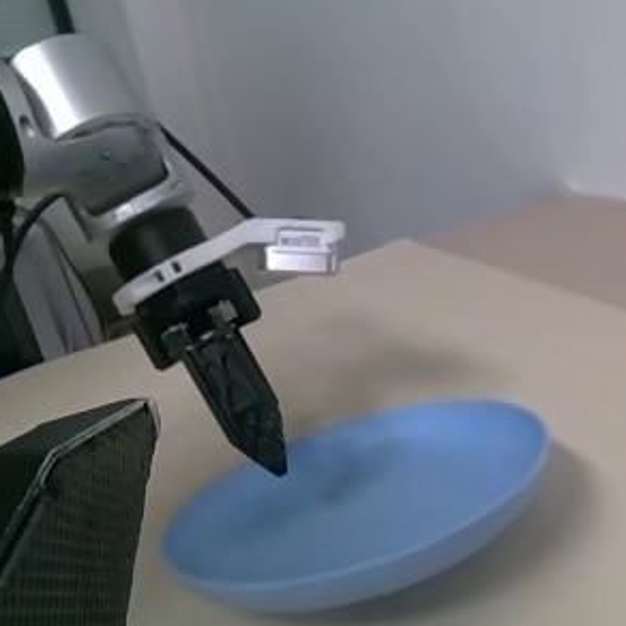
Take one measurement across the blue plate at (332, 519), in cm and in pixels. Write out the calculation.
Real size ≈ 17.9 cm
Edges: (177, 576), (550, 441)
Size in the image = √((550 − 177)² + (576 − 441)²) = 397 px
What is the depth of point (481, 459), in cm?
42.9
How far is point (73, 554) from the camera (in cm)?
7.3
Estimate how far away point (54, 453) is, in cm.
7.4
